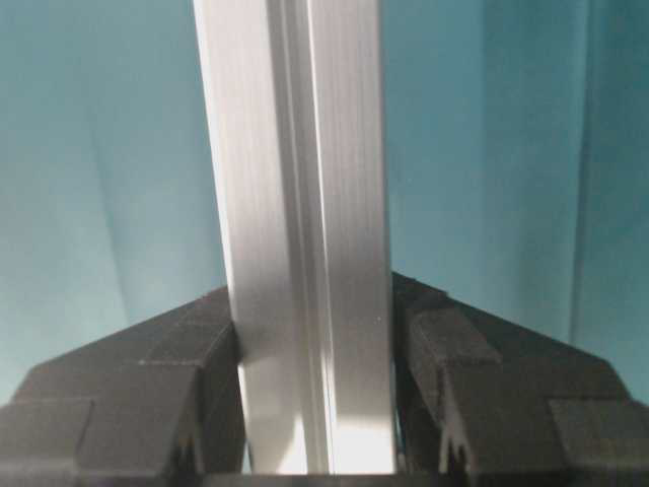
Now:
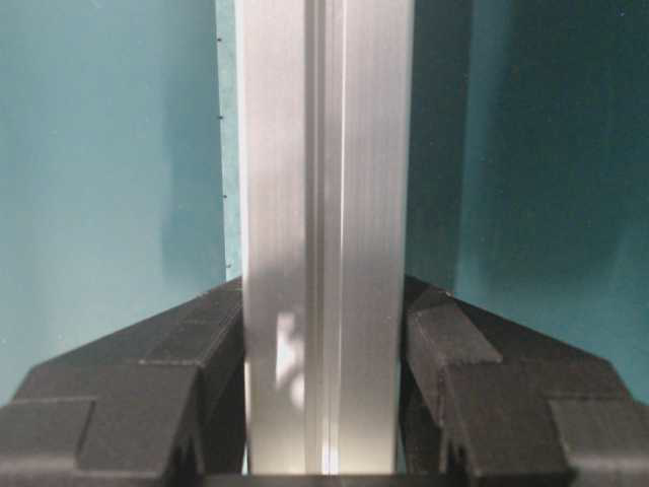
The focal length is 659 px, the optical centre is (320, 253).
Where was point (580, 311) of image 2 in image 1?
[433, 122]
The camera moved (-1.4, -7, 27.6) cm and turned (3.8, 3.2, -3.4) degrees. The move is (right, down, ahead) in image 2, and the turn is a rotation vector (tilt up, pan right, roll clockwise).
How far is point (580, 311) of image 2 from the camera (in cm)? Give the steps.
In image 1: (433, 122)
Lens distortion: small
Without the rotation = (433, 122) rotated by (-3.8, -3.2, 3.4) degrees = (401, 173)
Disparity in x = 401 − 580 = -179 px
Pixels from centre = 401 − 320 = 81 px
Depth = (focal length × move right − pixels from centre × move ahead) ÷ disparity = (659 × (-1.4) − 81 × 27.6) ÷ (-179) = (-922.6 − 2235.6) ÷ (-179) = -3158.2 ÷ (-179) = 17.6 cm
